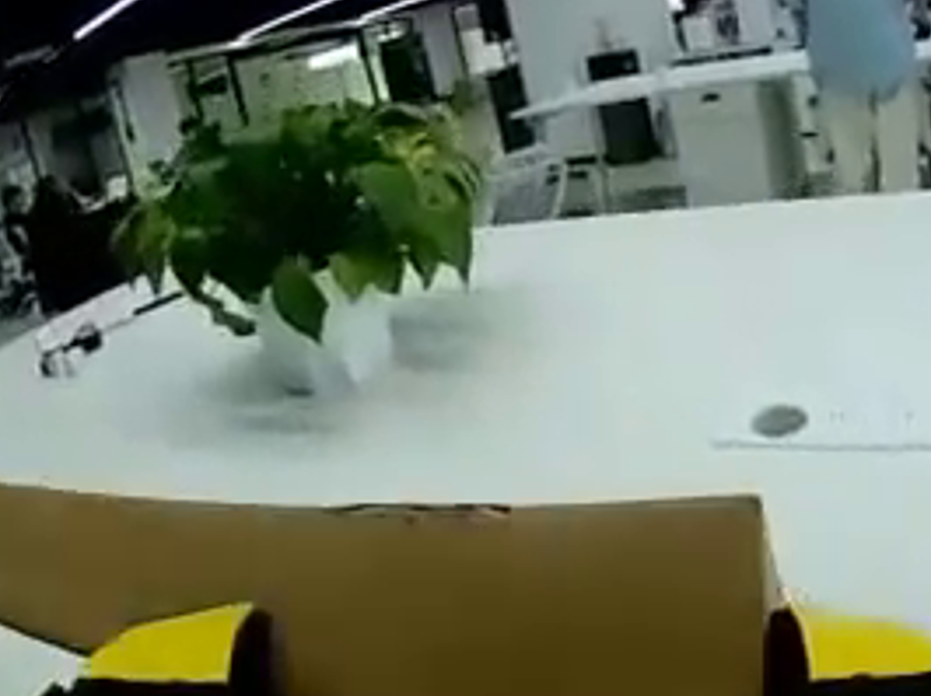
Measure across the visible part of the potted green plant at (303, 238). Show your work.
Physical size ≈ 27.8 cm
Opposite edges: (236, 331), (399, 107)
Size in pixels = √((399 - 236)² + (331 - 107)²) = 277 px
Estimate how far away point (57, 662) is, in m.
0.383
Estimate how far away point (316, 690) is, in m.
0.098
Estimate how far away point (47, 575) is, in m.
0.143
